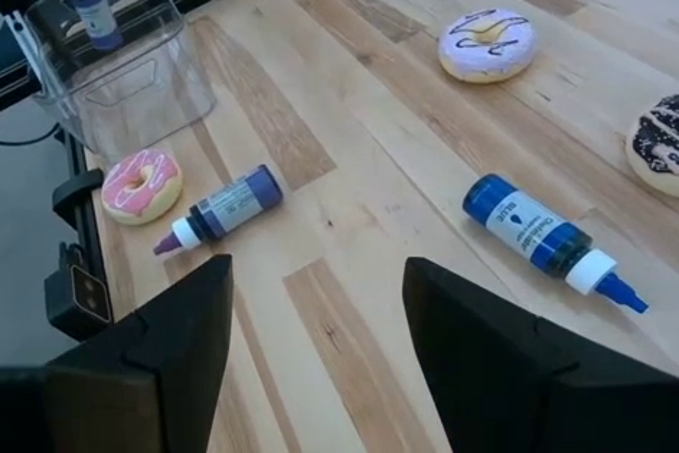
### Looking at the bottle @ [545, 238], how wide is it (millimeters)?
33 mm

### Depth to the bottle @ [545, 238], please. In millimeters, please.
291 mm

